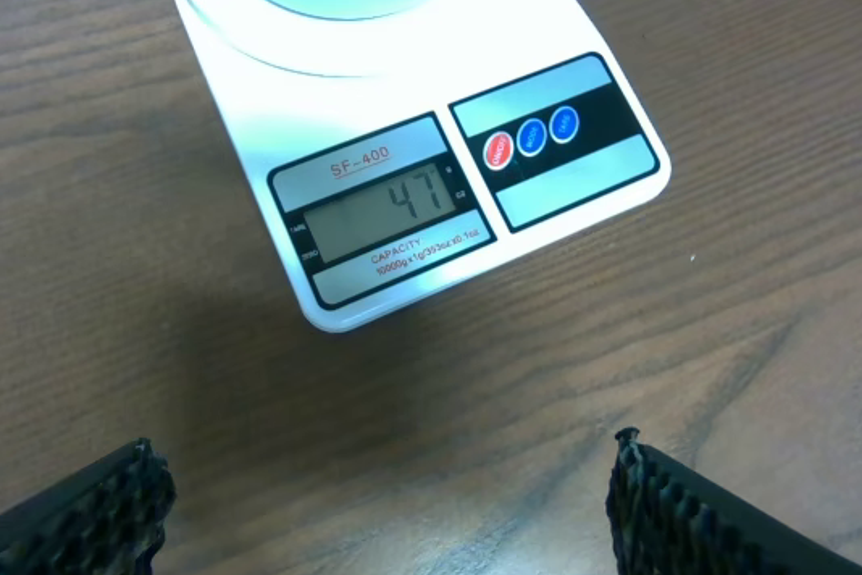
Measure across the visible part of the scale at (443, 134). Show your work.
Actual span: about 15.2 cm
Opposite edges: (244, 172), (592, 26)
Span in the image = sqrt((592 - 244)^2 + (172 - 26)^2) = 377 px
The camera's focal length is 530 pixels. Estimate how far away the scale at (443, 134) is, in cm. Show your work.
Distance = focal length * actual span / span in the image = 530 * 15.2 / 377 = 21.4 cm
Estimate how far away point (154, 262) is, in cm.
19.9
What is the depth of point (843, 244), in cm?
21.2
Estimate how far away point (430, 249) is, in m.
0.188
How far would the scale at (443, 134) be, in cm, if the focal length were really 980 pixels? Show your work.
Distance = focal length * actual span / span in the image = 980 * 15.2 / 377 = 39.5 cm
